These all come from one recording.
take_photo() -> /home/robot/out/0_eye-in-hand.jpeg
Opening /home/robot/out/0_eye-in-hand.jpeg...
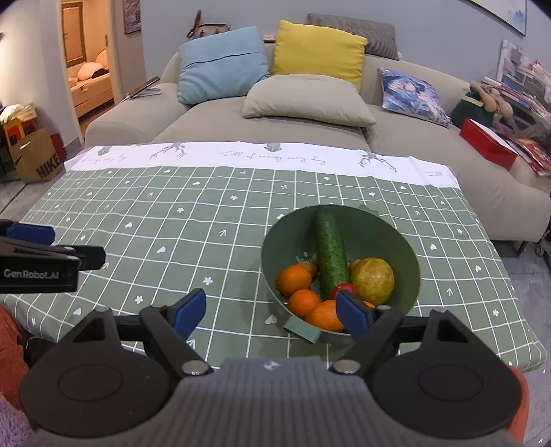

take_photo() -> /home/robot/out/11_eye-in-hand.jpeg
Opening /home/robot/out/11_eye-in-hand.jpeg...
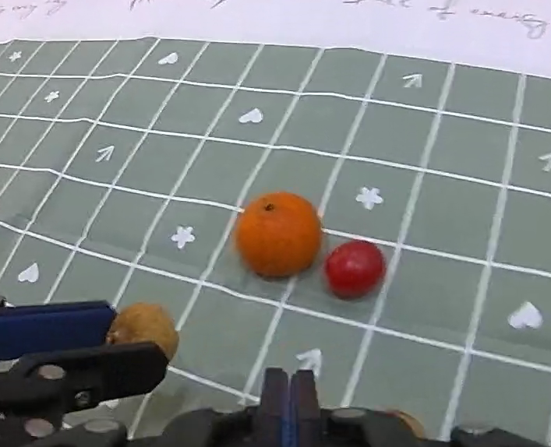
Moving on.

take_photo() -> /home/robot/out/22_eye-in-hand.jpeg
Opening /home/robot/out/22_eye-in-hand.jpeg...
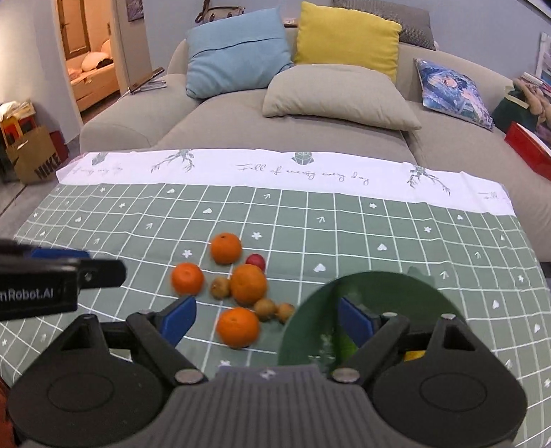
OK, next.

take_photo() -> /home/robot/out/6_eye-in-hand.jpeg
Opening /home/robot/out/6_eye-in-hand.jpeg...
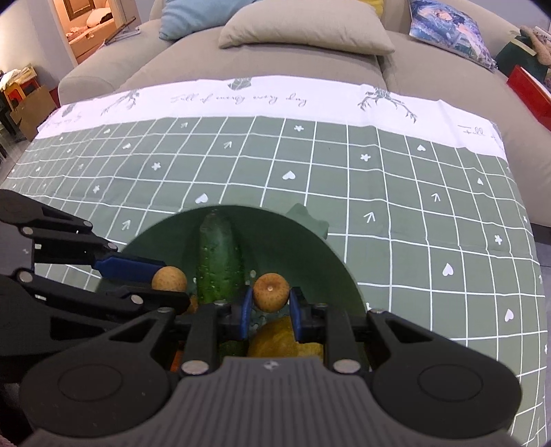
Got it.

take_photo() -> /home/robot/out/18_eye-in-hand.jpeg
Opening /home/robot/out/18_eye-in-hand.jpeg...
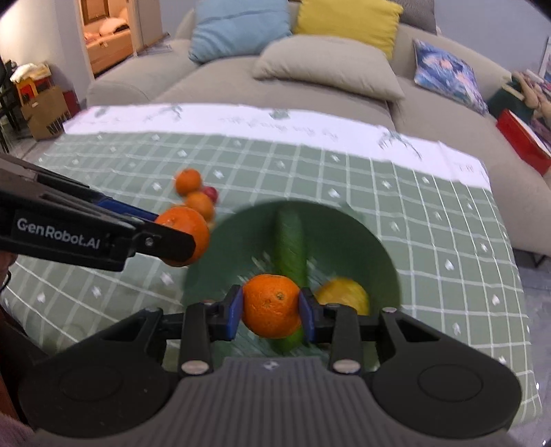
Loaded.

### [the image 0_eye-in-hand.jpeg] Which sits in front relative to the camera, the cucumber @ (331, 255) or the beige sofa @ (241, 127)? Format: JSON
{"estimate": "cucumber"}

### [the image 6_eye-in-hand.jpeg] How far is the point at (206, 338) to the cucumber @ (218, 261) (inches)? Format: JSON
{"estimate_in": 4.0}

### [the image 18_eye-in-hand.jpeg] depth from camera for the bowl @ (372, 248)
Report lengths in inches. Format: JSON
{"estimate_in": 10.1}

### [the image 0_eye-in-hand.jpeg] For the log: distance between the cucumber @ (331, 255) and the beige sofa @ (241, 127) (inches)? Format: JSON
{"estimate_in": 23.9}

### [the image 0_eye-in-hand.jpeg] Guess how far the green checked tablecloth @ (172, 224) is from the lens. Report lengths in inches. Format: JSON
{"estimate_in": 17.5}

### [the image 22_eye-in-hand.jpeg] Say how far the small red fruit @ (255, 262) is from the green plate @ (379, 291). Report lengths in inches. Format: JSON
{"estimate_in": 6.3}

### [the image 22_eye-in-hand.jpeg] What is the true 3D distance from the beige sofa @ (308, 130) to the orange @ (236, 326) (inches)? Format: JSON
{"estimate_in": 21.6}

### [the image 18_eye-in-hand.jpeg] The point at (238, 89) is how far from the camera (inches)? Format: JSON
{"estimate_in": 25.5}

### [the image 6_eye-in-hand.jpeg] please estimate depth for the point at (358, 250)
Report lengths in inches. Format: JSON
{"estimate_in": 9.8}

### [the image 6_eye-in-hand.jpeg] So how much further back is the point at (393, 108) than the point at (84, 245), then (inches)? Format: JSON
{"estimate_in": 9.9}

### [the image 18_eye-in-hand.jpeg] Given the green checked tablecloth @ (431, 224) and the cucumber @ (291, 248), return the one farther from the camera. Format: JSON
{"estimate": "green checked tablecloth"}

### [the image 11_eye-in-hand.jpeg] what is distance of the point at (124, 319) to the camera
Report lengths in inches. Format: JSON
{"estimate_in": 7.8}

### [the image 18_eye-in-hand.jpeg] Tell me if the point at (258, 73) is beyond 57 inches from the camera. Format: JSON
{"estimate": false}

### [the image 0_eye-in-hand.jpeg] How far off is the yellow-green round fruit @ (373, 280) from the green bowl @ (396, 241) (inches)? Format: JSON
{"estimate_in": 2.8}

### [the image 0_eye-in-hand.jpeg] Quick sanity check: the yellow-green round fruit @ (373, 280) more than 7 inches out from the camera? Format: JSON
{"estimate": true}

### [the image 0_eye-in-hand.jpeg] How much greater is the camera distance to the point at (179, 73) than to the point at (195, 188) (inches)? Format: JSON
{"estimate_in": 23.0}

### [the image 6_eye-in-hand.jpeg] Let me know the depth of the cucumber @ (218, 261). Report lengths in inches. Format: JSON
{"estimate_in": 6.8}

